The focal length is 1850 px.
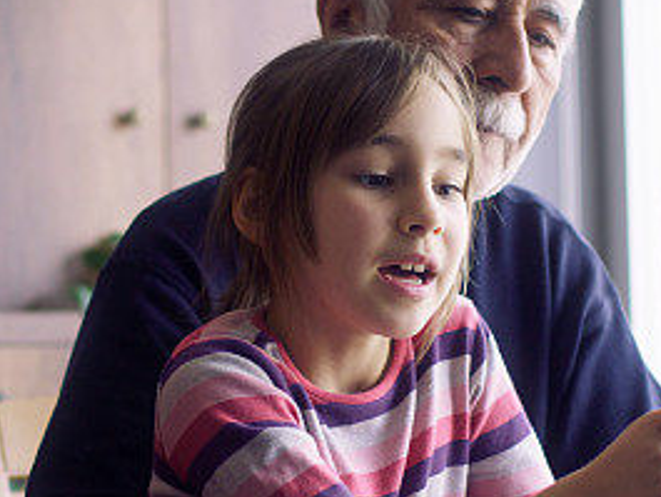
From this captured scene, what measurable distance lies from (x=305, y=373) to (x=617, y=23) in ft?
9.81

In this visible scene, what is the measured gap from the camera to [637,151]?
4133mm

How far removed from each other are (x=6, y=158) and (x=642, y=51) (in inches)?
59.7

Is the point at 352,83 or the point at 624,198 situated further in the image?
the point at 624,198

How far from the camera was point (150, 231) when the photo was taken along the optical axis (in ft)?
5.01

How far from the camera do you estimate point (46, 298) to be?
3.46 metres

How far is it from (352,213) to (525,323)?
1.52ft

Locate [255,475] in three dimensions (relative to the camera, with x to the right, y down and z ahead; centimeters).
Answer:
(-5, 14, 115)

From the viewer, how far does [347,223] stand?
127 centimetres

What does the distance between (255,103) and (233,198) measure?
7 centimetres

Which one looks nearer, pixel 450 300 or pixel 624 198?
pixel 450 300

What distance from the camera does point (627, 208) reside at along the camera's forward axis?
4.11m

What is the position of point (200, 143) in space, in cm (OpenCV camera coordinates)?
(-26, -21, 364)

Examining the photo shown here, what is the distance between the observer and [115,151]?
355cm

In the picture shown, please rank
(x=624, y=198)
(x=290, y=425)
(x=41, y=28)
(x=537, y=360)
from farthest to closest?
(x=624, y=198)
(x=41, y=28)
(x=537, y=360)
(x=290, y=425)

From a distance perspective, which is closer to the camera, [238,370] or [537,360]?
[238,370]

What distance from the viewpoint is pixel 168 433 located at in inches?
47.5

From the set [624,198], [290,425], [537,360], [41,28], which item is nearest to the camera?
[290,425]

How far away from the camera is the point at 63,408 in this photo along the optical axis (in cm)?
141

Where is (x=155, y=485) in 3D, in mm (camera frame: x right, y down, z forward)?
(-118, 161, 1250)

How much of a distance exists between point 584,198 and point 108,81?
118 cm

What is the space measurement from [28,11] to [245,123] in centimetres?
218

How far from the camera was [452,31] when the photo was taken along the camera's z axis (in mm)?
1794
